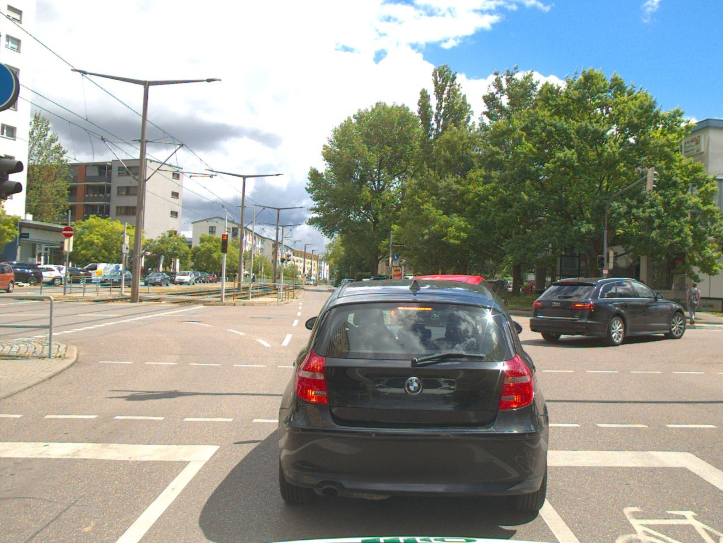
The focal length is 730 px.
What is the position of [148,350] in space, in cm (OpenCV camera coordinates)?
(-384, 136, 1325)

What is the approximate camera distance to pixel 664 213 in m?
36.6

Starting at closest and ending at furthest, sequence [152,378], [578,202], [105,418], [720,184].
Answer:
[105,418] < [152,378] < [578,202] < [720,184]

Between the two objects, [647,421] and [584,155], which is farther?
[584,155]

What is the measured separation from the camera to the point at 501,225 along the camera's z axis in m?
41.7

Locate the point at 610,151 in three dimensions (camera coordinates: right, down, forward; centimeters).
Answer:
(1189, -547, 3457)

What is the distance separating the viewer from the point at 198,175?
3371 centimetres

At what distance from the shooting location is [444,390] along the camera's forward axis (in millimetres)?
4078

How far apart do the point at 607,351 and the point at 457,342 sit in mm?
10828

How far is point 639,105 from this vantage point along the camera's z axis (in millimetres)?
35934

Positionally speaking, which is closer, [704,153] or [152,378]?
[152,378]

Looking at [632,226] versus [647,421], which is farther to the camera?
[632,226]

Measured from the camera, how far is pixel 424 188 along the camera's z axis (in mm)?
51811

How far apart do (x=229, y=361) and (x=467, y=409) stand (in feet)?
27.7

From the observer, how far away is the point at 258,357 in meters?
12.6

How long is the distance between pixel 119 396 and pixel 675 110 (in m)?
35.7

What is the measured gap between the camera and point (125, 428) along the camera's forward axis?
6953mm

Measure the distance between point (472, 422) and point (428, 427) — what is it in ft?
0.91

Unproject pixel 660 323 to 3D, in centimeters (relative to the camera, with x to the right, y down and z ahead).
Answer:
(709, 118, 1713)

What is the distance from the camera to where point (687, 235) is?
113 feet

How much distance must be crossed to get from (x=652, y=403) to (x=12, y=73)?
8.88 meters

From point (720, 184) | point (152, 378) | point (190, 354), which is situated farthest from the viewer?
point (720, 184)

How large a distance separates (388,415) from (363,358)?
0.34m
